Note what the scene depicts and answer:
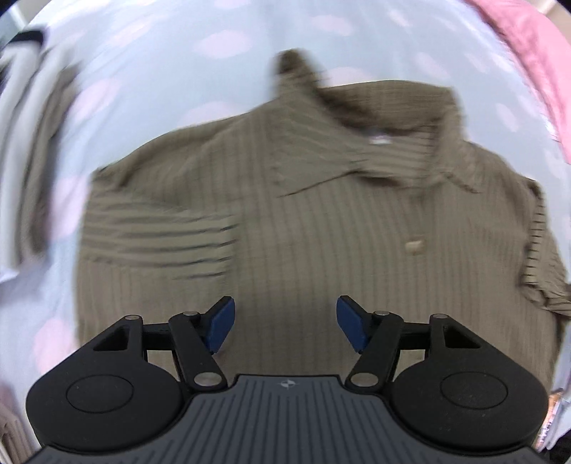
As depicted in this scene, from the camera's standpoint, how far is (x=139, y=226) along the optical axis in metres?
0.212

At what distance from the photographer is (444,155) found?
0.280 meters

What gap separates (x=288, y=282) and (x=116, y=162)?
7.99 inches

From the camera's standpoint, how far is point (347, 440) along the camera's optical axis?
0.040 metres

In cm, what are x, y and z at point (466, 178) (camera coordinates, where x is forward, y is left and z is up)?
(28.2, -22.8, 7.5)

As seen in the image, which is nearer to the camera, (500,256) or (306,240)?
(306,240)

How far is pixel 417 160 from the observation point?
10.69 inches

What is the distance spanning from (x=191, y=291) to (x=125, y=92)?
25.3 centimetres

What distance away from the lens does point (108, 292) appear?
0.194m

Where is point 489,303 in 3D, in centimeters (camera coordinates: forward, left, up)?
(24.9, -24.5, -8.2)

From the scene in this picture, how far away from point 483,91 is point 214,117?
489mm

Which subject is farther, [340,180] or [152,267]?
[340,180]

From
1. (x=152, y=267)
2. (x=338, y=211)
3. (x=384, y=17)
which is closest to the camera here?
(x=152, y=267)

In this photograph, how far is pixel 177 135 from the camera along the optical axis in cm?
22.2

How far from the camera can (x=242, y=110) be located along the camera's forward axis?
0.836ft

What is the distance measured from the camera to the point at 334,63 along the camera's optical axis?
29.5cm

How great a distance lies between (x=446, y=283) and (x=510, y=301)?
13.5 centimetres

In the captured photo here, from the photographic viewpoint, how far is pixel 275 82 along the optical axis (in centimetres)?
27.1

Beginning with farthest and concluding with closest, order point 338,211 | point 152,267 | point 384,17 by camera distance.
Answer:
point 384,17
point 338,211
point 152,267

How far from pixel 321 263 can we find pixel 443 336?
155 millimetres

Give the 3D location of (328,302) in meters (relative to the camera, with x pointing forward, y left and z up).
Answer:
(0.219, -0.033, -0.056)

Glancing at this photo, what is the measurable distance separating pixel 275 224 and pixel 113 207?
15.7 cm
